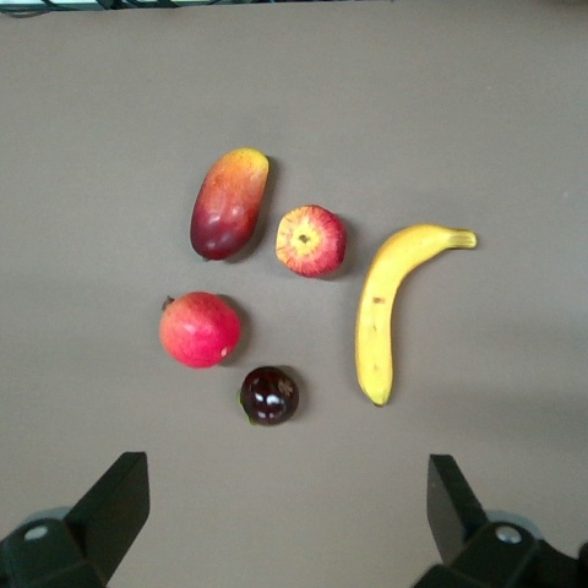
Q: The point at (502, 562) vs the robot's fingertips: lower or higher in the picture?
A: lower
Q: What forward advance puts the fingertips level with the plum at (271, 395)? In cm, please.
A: 29.9
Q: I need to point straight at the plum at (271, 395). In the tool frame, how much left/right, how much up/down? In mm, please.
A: 36 left, 58 down
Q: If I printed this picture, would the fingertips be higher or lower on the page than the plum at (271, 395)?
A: lower
